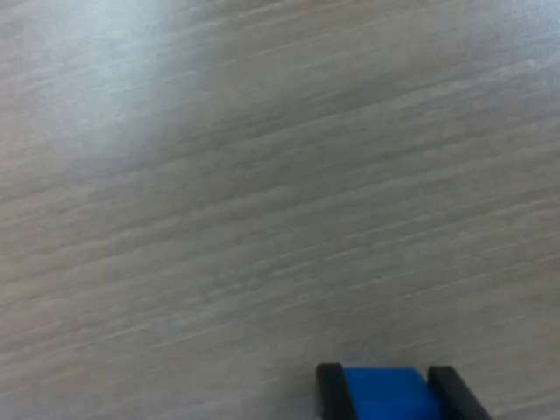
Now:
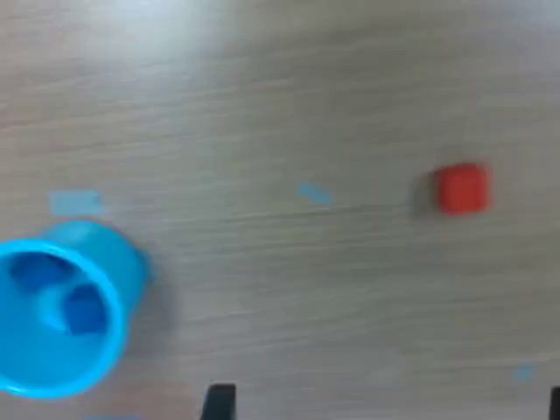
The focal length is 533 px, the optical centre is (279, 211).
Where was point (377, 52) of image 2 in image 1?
[457, 99]
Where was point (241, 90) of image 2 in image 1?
[192, 219]
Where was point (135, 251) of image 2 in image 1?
out of view
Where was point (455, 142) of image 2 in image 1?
out of view
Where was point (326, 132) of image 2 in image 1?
[380, 275]
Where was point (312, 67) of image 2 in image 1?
[329, 152]
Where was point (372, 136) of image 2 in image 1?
[478, 270]
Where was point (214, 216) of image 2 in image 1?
out of view
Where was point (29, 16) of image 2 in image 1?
out of view
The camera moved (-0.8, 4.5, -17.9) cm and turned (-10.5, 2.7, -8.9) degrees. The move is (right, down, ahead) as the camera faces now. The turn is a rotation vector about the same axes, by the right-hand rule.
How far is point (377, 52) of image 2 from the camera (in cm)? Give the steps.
Same point in image 1: (457, 99)
Lens distortion: small
Corrected for the turn = (457, 99) rotated by (10.5, -2.7, 8.9) degrees = (461, 24)
Shift in x = 461 - 377 = 84 px
Pixels from centre = 461 - 279 = 182 px
Depth = (focal length · move right - pixels from centre · move ahead) / shift = (533 · (-0.8) - 182 · (-17.9)) / 84 = (-426.4 - (-3257.8)) / 84 = 2831.4 / 84 = 33.7 cm
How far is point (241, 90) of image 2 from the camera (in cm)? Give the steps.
Same point in image 1: (192, 219)
Lens distortion: small
Corrected for the turn = (192, 219) rotated by (10.5, -2.7, 8.9) degrees = (172, 104)
Shift in x = 172 - 241 = -69 px
Pixels from centre = 172 - 279 = -107 px
Depth = (focal length · move right - pixels from centre · move ahead) / shift = (533 · (-0.8) - (-107) · (-17.9)) / (-69) = (-426.4 - 1915.3) / (-69) = -2341.7 / (-69) = 33.9 cm
